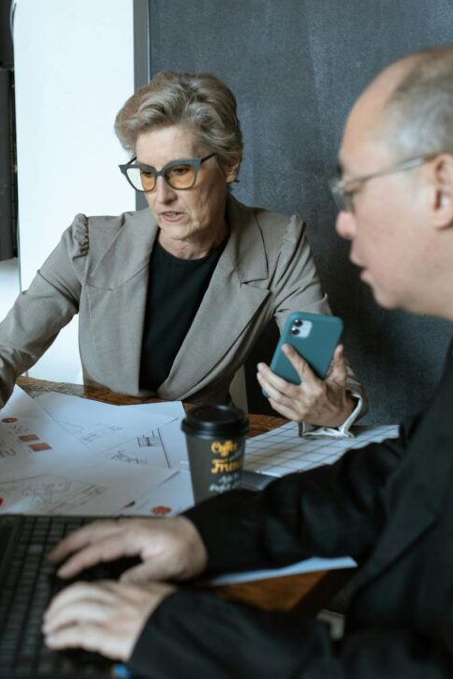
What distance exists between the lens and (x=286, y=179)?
272cm

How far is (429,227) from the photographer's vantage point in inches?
39.2

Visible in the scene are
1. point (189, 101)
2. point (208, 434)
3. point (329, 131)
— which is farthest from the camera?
point (329, 131)

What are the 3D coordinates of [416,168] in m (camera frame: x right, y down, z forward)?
(0.20, -0.18, 0.98)

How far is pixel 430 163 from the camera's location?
3.18 feet

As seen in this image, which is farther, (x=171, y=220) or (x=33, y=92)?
(x=33, y=92)

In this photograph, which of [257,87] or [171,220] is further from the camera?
[257,87]

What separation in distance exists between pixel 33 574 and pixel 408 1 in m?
1.93

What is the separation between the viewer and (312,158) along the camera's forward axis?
2.66 meters

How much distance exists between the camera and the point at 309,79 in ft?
8.55

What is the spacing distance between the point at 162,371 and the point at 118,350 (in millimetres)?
115

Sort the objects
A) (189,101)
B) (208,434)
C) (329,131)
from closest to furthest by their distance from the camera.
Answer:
(208,434)
(189,101)
(329,131)

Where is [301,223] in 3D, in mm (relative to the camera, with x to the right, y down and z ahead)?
(169, -265, 2114)

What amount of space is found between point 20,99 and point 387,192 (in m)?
2.24

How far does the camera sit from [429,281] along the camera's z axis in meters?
1.04

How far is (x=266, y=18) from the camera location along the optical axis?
263 cm

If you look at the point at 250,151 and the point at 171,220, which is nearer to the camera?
the point at 171,220

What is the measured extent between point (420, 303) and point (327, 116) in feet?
5.40

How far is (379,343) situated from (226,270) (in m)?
0.79

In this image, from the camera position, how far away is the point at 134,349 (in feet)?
6.61

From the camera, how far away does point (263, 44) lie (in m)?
2.65

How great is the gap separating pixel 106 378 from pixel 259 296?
0.38 m

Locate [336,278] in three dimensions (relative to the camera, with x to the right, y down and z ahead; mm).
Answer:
(321, -179, 2724)
